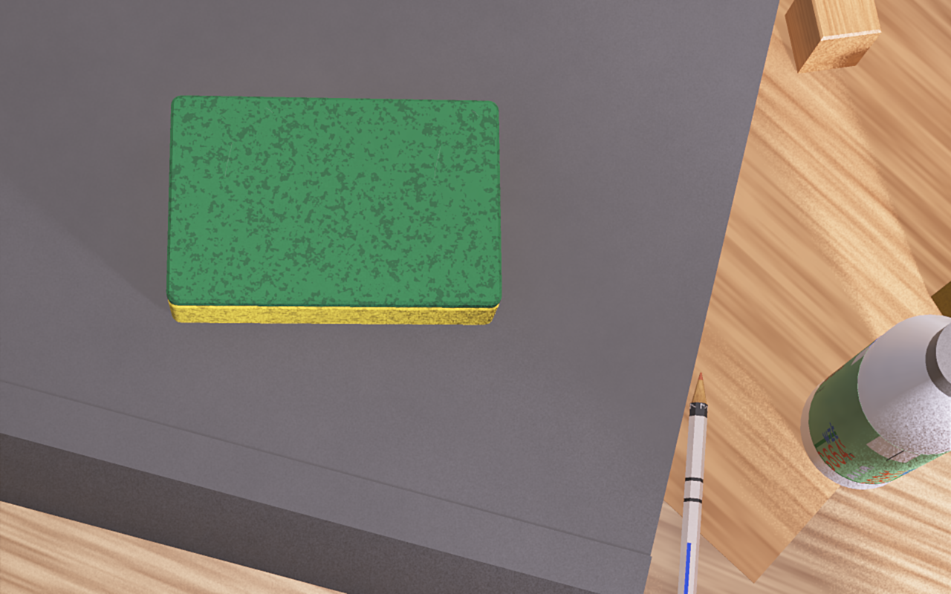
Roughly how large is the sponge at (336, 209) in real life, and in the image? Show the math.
Actual size ≈ 10.7 cm
Edge pixels: (167, 208), (500, 211)
Size in the image = √((500 − 167)² + (211 − 208)²) = 333 px
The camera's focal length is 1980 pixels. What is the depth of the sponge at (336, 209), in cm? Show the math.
Distance = focal length × actual size / size in the image = 1980 × 10.7 / 333 = 63.6 cm
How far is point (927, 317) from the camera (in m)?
0.784
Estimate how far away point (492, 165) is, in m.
0.648
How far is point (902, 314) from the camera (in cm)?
90.4
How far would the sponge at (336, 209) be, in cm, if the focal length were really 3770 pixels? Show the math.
Distance = focal length × actual size / size in the image = 3770 × 10.7 / 333 = 121.1 cm
